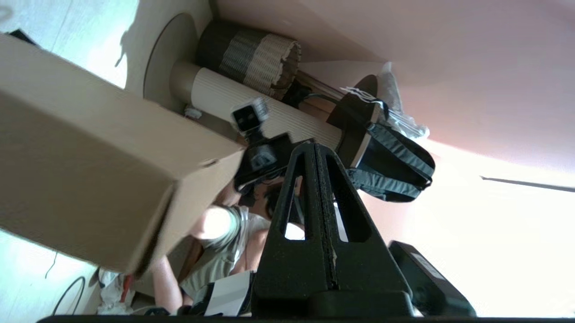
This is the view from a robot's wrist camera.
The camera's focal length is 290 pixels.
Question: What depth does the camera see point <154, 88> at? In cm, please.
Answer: 89.5 cm

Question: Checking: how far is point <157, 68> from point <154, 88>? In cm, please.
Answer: 6.4 cm

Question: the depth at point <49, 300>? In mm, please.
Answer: 813 mm

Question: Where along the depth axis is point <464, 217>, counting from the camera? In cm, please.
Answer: 167.9 cm

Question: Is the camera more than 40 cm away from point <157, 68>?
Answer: Yes

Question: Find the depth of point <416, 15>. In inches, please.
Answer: 28.3 in

